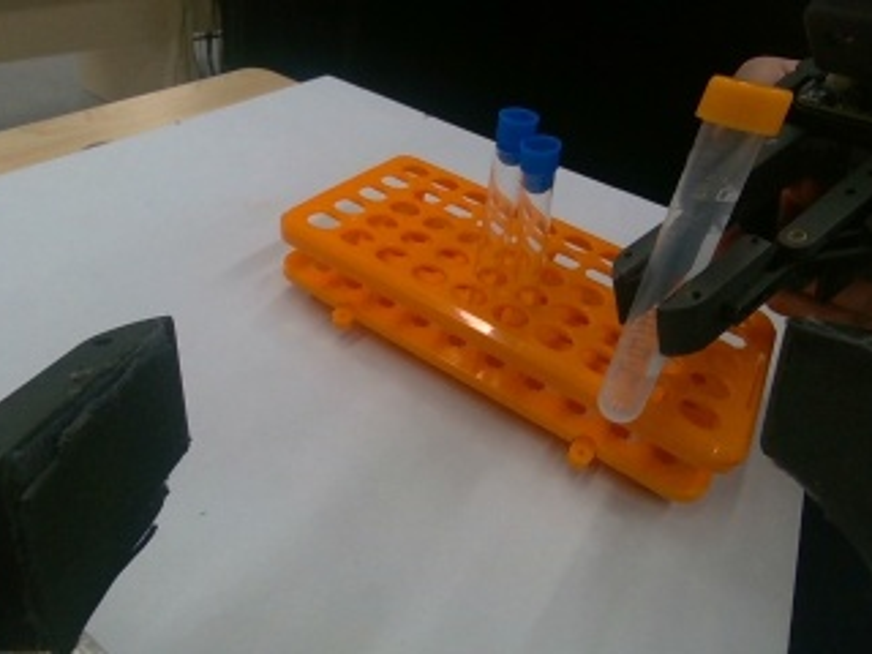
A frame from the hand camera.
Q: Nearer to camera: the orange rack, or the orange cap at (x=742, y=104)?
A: The orange cap is closest.
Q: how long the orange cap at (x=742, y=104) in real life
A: That's around 1.9 cm.
